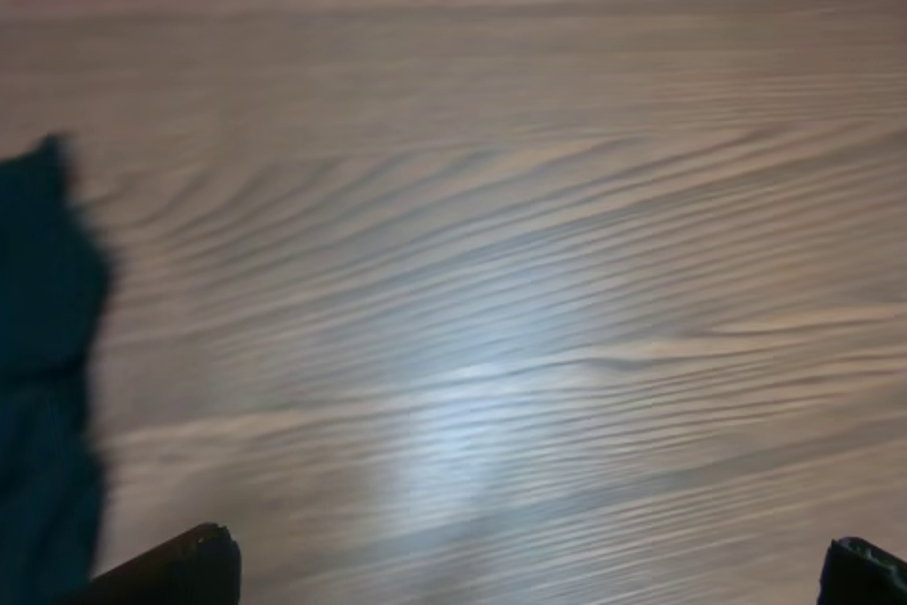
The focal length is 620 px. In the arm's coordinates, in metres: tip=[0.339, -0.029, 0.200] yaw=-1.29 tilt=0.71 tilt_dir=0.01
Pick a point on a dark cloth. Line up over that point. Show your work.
Dark cloth: pixel (16, 267)
Spot straight below the gripper: (431, 504)
Offset right in the image ≈ -0.184 m
Offset up in the image ≈ 0.098 m
Image right, in the arm's axes = (cos(yaw), sin(yaw)) = (cos(-1.29), sin(-1.29)) = (0.277, -0.961)
Image up, in the arm's axes = (-sin(yaw), cos(yaw)) = (0.961, 0.277)
Move = offset right × image right + offset up × image up = -0.184 × (0.277, -0.961) + 0.098 × (0.961, 0.277) = (0.043, 0.204) m
Goal = tip + move = (0.339, -0.029) + (0.043, 0.204) = (0.382, 0.175) m
Length of the move = √(0.043² + 0.204²) = 0.208 m
Lined up to begin with (within 0.02 m)? 0.208 ≥ 0.02, so no
